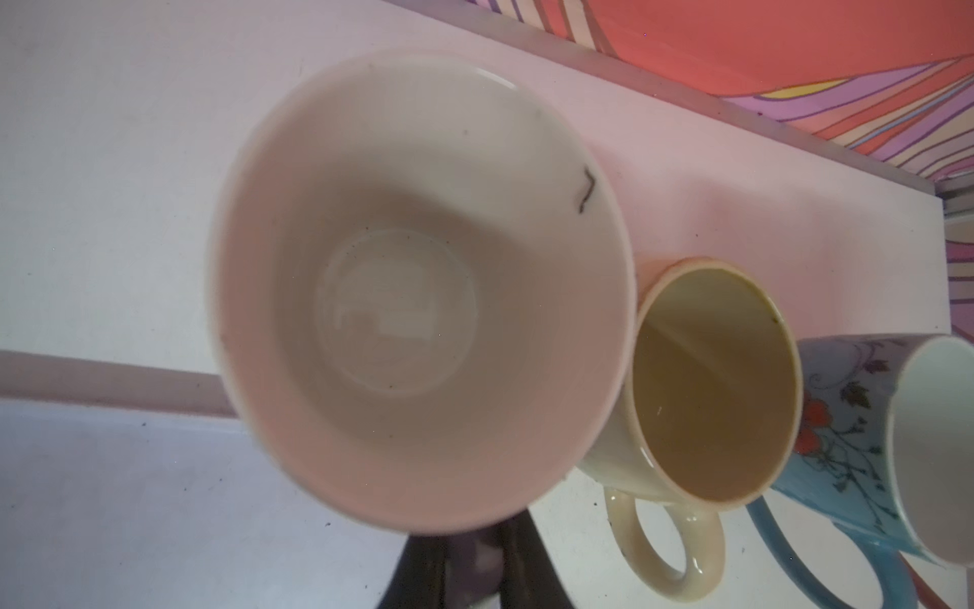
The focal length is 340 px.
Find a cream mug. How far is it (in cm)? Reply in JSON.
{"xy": [711, 384], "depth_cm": 16.3}
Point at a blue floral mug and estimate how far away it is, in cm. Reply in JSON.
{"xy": [854, 423], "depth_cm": 13.1}
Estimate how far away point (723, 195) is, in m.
0.252
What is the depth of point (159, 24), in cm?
16.7
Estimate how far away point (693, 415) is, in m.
0.165
